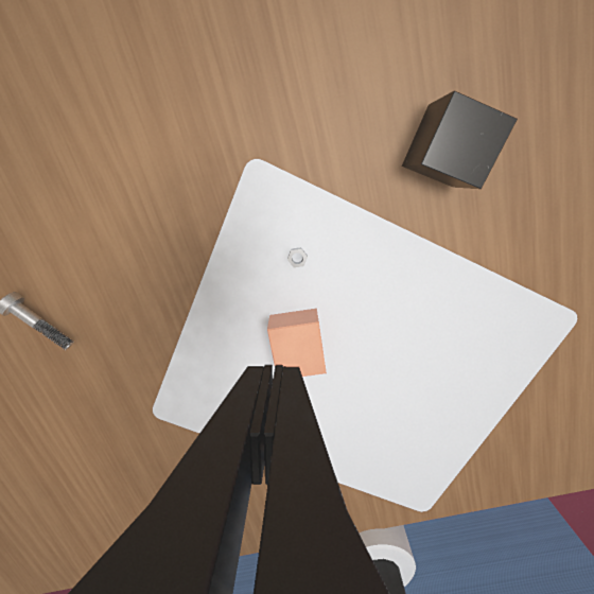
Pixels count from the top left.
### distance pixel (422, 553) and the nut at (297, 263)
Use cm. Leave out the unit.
59.8

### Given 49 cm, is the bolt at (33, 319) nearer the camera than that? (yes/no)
Yes.

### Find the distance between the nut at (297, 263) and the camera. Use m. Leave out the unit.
0.314

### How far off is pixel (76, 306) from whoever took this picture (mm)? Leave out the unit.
336

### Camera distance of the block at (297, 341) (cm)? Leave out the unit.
30.7

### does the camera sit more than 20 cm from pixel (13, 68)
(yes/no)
Yes.

